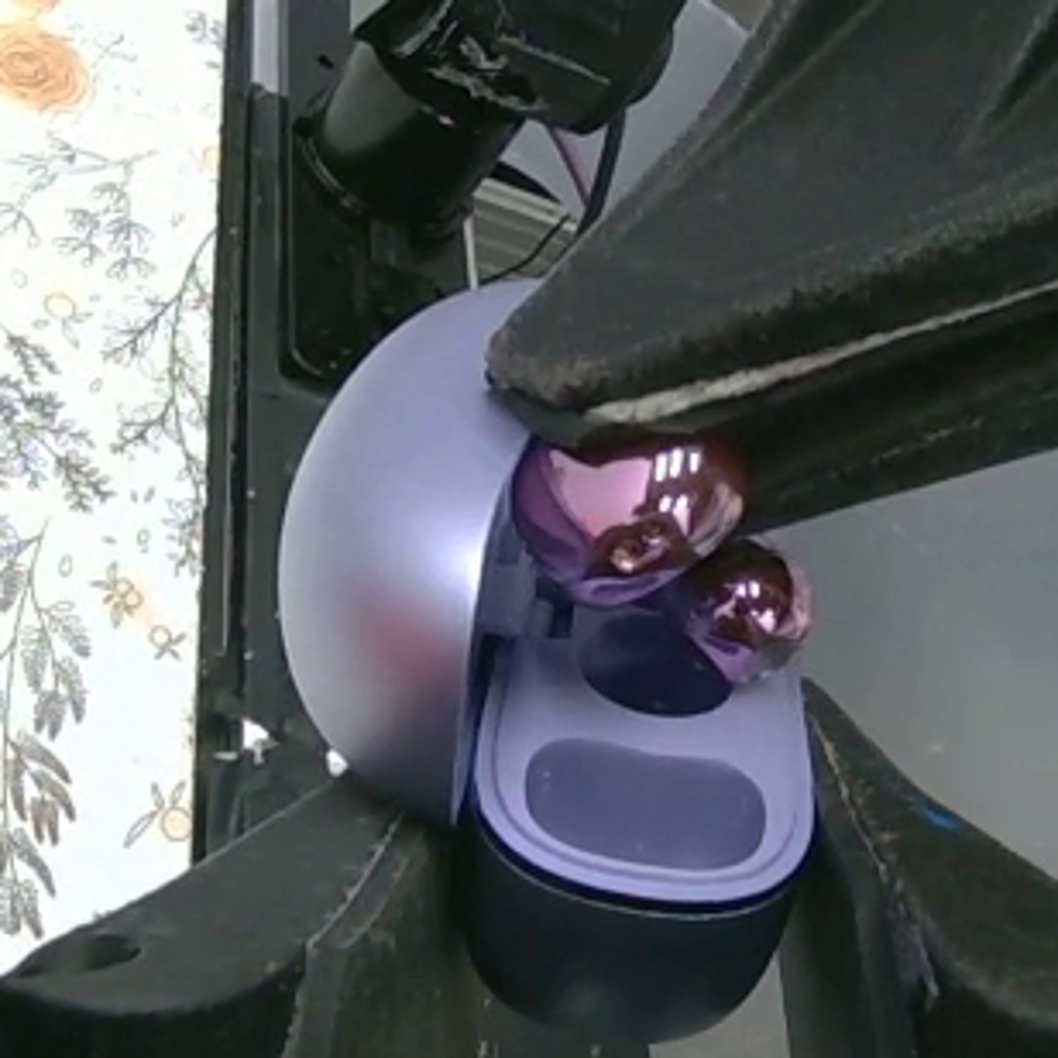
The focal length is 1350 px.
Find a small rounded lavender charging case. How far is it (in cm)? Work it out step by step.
Location: (623, 795)
Opposite edges: (348, 382), (748, 990)
Apparent span = √((748 - 348)² + (990 - 382)²) = 728 px
Actual span ≈ 5.6 cm
Depth = focal length · actual span / apparent span = 1350 · 5.6 / 728 = 10.4 cm
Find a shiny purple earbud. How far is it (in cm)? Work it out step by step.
Location: (623, 520)
Opposite edges: (517, 527), (736, 520)
Apparent span = √((736 - 517)² + (527 - 520)²) = 219 px
Actual span ≈ 1.6 cm
Depth = focal length · actual span / apparent span = 1350 · 1.6 / 219 = 9.9 cm
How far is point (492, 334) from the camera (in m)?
0.101
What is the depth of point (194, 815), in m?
0.344
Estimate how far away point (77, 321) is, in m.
0.396
